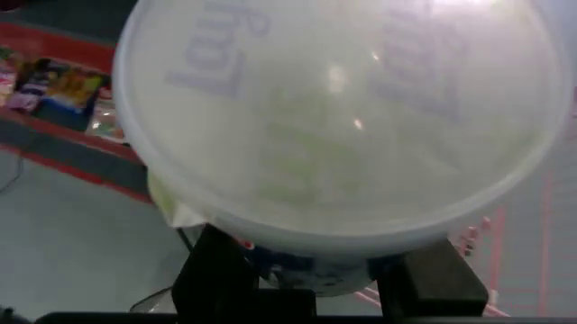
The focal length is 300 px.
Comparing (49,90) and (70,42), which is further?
(49,90)

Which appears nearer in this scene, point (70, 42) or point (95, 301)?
point (70, 42)

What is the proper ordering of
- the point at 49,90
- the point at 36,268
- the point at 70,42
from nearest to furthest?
the point at 70,42
the point at 49,90
the point at 36,268

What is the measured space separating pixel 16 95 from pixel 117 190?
49.8 cm

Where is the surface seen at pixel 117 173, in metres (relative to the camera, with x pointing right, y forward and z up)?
(-0.709, 1.255, -0.038)

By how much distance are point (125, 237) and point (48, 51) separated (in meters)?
0.97

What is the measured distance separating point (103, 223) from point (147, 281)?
33.1 cm

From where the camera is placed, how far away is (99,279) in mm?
1175

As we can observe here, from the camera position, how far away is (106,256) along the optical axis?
1.21m

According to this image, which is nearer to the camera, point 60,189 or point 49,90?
point 49,90

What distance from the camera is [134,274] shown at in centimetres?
116.5

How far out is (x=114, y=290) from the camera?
1150mm

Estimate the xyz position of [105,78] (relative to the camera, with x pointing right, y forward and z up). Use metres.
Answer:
(-0.555, 0.911, 0.263)

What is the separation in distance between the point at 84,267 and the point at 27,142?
0.67 metres

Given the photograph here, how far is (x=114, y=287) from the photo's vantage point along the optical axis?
115.4cm

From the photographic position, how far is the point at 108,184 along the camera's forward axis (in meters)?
1.29

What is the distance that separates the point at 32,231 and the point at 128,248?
464 millimetres

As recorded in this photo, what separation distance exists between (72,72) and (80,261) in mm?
757

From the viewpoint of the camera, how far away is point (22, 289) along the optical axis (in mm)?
1201

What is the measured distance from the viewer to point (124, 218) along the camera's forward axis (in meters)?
1.26

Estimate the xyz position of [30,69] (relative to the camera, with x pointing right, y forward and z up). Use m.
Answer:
(-0.844, 0.985, 0.314)

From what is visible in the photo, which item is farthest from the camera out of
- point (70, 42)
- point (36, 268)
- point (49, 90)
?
point (36, 268)

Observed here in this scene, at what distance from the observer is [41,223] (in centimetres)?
129.6
